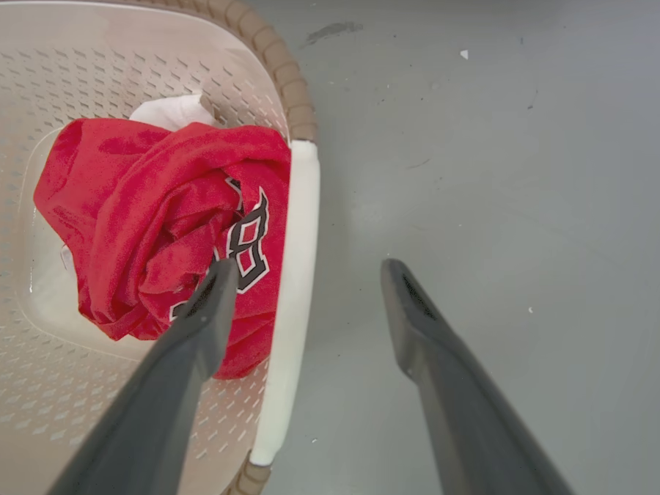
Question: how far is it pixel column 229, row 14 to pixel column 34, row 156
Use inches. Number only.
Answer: 10.3

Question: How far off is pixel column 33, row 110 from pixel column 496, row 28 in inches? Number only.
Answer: 14.6

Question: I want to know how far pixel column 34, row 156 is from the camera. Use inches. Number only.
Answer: 11.9

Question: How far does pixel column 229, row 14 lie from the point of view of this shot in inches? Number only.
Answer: 6.4

